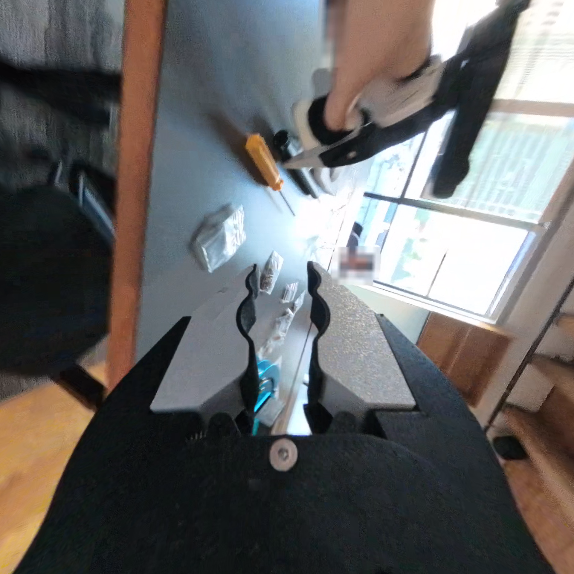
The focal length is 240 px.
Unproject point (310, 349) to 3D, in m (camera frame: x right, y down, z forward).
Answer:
(0.087, 0.229, 0.889)

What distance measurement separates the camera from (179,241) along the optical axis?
0.191 m

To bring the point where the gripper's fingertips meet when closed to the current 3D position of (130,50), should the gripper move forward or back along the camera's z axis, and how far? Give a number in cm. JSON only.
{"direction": "back", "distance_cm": 1.8}

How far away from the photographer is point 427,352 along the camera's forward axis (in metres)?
3.202

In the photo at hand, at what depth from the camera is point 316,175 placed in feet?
1.237

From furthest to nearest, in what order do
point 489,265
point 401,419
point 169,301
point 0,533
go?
point 489,265
point 0,533
point 169,301
point 401,419

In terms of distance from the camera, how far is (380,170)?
3.416m

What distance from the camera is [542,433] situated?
251.9cm

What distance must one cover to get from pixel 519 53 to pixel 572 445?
4.132 meters

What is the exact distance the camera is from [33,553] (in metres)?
0.041

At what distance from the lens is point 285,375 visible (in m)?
0.671

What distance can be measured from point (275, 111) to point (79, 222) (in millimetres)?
700

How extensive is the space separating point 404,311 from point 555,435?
189.9cm

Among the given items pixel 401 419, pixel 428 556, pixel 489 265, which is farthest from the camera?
pixel 489 265

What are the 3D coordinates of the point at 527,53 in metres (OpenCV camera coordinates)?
(2.635, -2.560, 2.639)

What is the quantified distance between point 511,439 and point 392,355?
3.994 m

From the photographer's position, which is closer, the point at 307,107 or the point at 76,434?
the point at 307,107

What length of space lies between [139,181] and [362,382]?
6.74 inches

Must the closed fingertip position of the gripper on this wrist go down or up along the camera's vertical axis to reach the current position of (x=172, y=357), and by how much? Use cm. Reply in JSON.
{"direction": "down", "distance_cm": 3.6}

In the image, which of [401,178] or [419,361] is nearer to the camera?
[419,361]

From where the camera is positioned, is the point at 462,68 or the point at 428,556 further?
the point at 462,68

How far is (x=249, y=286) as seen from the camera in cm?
11.3

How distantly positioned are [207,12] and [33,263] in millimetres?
717

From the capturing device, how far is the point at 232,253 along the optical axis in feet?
0.835

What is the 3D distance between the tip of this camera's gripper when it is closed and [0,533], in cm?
191.4

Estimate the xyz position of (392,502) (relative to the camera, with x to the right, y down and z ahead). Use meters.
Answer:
(0.019, 0.039, 0.044)

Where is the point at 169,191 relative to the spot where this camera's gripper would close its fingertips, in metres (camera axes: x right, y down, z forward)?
(-0.080, -0.053, 0.014)
